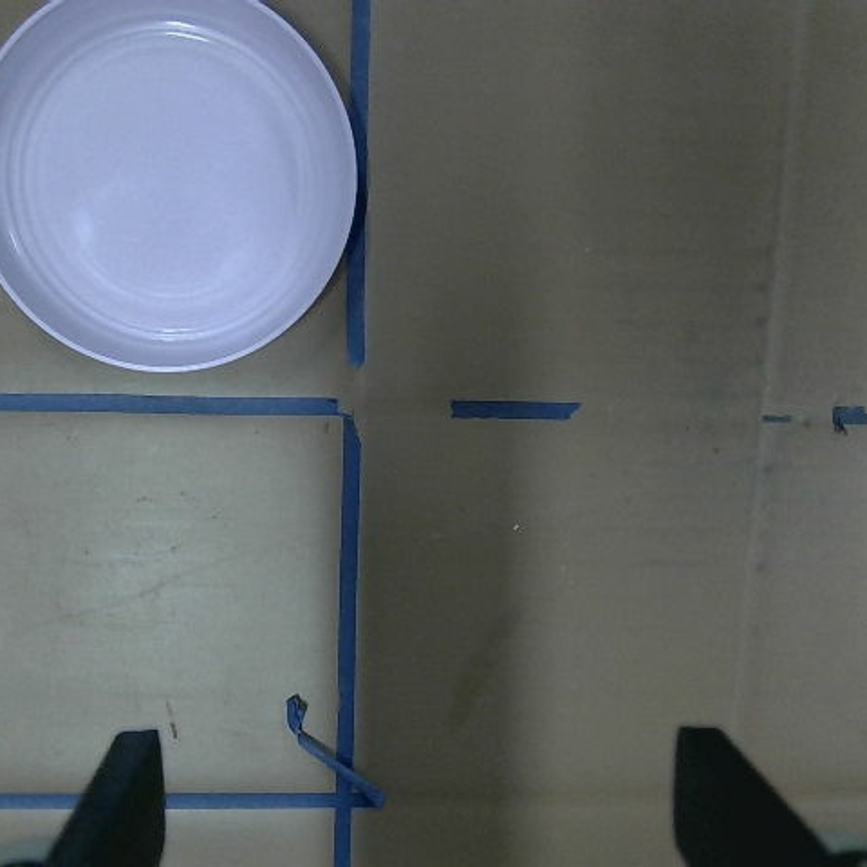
Operator: What side-to-side motion aligns the claw with the plate at x=163, y=172?
Robot: Left: 118 millimeters.
